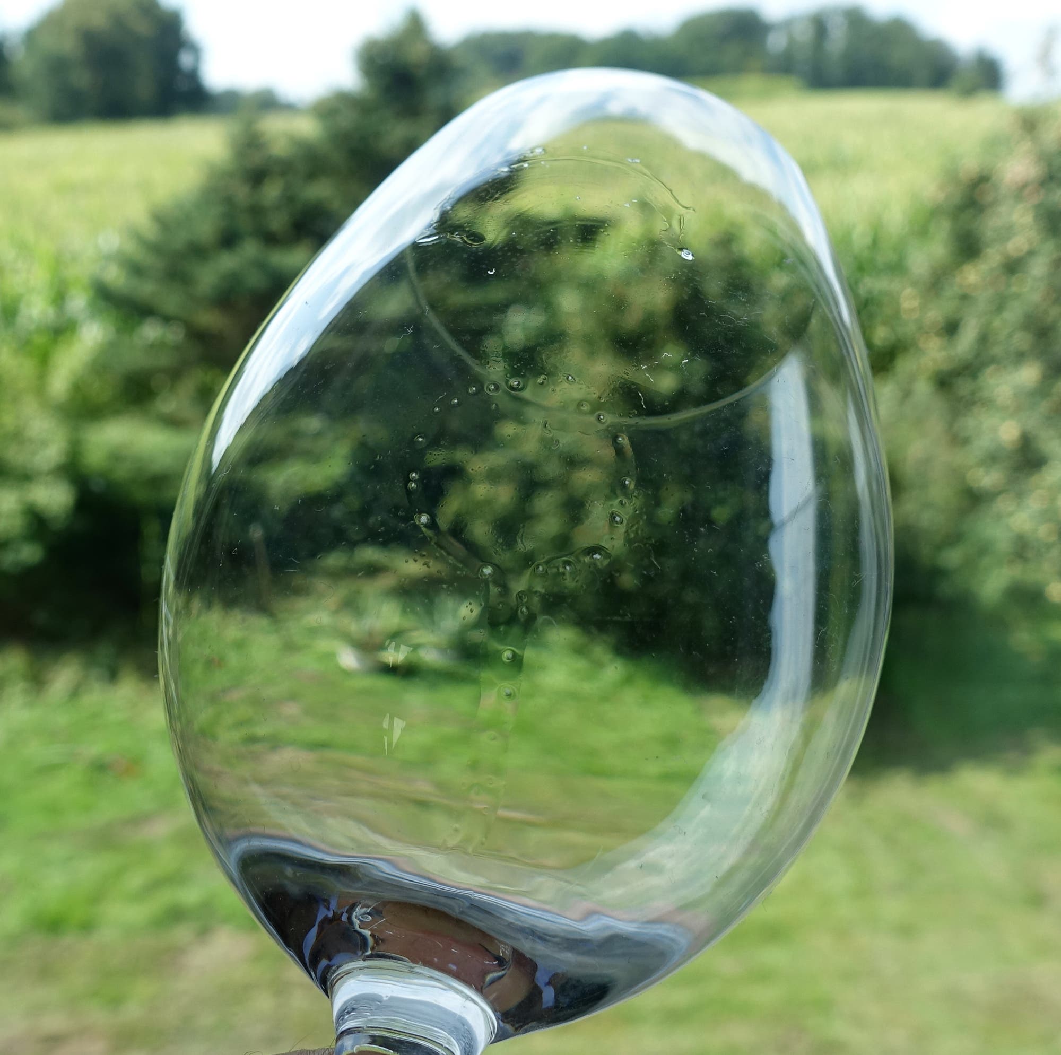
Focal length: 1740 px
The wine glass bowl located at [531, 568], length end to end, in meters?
Looks like 0.120 meters.
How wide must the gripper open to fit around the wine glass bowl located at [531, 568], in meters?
roughly 0.085 meters
